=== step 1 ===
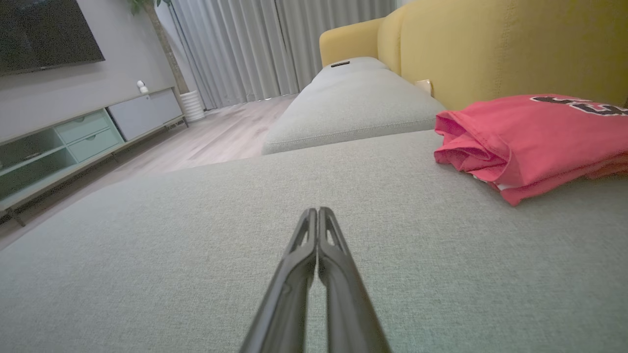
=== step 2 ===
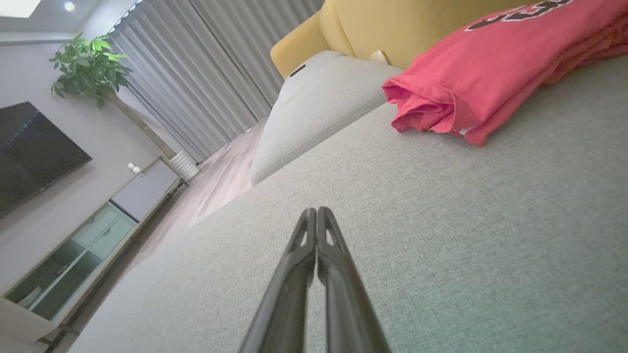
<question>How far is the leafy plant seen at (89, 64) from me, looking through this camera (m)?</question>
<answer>2.53m</answer>
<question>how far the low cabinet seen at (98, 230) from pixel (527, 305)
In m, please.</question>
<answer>2.61m</answer>
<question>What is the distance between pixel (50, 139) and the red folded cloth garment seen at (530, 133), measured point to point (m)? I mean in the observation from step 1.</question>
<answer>2.51m</answer>
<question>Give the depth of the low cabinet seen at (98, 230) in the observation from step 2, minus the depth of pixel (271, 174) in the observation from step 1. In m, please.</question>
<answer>1.54m</answer>
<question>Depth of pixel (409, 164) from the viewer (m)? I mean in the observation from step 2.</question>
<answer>0.25m</answer>
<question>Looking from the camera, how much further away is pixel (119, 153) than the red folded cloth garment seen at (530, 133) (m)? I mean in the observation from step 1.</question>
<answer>2.17m</answer>
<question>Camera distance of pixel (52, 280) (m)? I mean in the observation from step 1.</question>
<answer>0.27m</answer>
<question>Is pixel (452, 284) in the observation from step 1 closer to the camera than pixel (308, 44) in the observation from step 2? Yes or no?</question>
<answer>Yes</answer>
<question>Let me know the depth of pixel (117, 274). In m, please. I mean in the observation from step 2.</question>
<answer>1.99m</answer>
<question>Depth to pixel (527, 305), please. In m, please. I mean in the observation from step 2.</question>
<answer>0.13m</answer>
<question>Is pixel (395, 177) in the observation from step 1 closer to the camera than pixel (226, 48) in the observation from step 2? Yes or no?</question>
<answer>Yes</answer>
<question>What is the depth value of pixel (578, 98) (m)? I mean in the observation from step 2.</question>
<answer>0.19m</answer>
